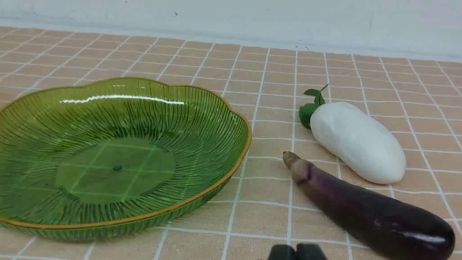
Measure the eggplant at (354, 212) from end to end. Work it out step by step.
Physical span ≈ 13.8 cm
Opposite edges: (299, 188), (451, 254)
Apparent span = √((451 - 299)² + (254 - 188)²) = 166 px
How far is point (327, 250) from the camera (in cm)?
32.5
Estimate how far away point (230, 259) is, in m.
0.311
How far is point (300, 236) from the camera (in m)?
0.335
